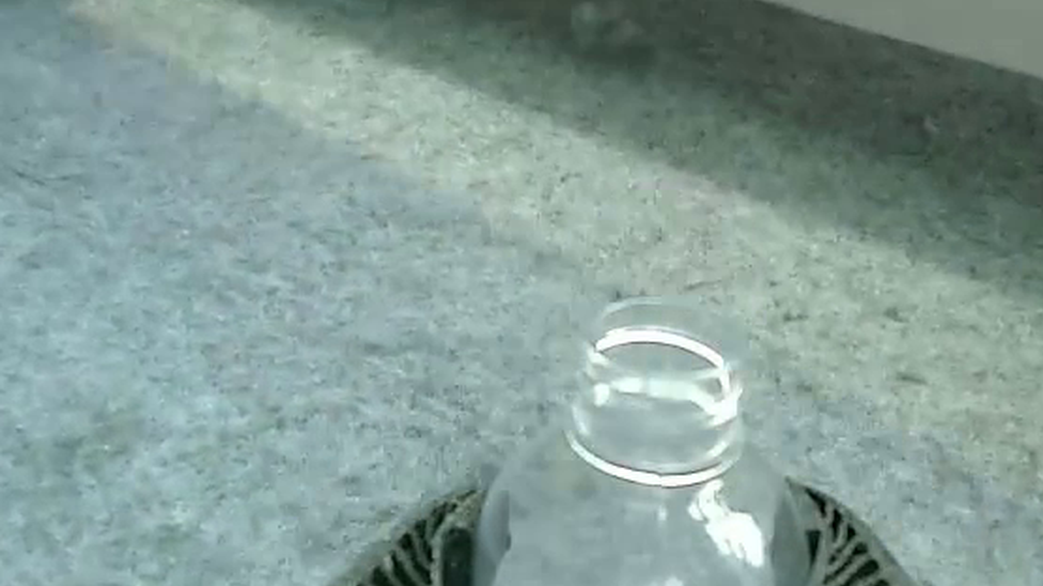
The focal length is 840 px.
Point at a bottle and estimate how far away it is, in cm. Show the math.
Pixel: (641, 566)
Edges: (476, 541), (808, 553)
Size in pixels = √((808 - 476)² + (553 - 541)²) = 332 px
Actual size ≈ 4.5 cm
Distance from the camera = focal length · actual size / size in pixels = 840 · 4.5 / 332 = 11.4 cm
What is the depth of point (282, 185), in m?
0.311
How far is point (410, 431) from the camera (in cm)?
23.8
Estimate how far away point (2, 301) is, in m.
0.264
